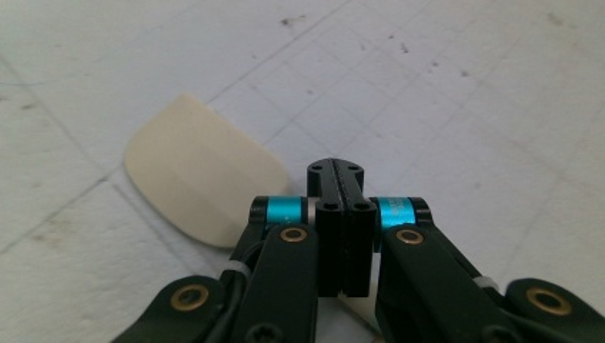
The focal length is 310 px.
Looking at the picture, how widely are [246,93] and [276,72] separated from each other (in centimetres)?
1.8

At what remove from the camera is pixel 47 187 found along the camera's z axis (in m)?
0.109

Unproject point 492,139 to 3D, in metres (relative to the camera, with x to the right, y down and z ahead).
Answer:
(0.082, -0.014, 0.132)

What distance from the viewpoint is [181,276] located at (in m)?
0.100

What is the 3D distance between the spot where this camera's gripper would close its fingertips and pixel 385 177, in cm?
2.5

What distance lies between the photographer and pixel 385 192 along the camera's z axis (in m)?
0.118

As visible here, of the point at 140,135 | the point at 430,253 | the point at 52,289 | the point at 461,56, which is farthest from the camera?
the point at 461,56

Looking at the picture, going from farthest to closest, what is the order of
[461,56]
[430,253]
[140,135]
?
[461,56], [140,135], [430,253]

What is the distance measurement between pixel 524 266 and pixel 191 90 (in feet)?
0.478

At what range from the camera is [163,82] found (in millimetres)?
133

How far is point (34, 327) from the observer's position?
91 mm

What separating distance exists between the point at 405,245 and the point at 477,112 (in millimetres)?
100

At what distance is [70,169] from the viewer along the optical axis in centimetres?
11.3

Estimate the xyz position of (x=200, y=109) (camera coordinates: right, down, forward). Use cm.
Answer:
(-4.2, -2.6, 12.8)

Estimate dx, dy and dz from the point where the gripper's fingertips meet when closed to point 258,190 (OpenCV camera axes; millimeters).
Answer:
(-26, 0, 1)

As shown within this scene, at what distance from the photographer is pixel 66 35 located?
0.459 ft

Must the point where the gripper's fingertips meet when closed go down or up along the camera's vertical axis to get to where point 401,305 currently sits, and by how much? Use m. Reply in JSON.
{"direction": "down", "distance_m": 0.020}

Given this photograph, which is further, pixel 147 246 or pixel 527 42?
pixel 527 42

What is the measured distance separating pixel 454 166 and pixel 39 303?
0.151 metres

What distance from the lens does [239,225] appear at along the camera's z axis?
0.357 feet

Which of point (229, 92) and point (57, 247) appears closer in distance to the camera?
point (57, 247)

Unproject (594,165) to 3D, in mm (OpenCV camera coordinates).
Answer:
(124, -3, 131)

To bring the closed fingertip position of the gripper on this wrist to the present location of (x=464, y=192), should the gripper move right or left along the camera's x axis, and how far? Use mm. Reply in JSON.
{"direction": "right", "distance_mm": 54}

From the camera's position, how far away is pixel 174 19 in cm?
15.0

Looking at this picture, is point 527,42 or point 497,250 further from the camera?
point 527,42

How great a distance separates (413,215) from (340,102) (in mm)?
69

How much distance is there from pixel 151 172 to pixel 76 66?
6.5 cm
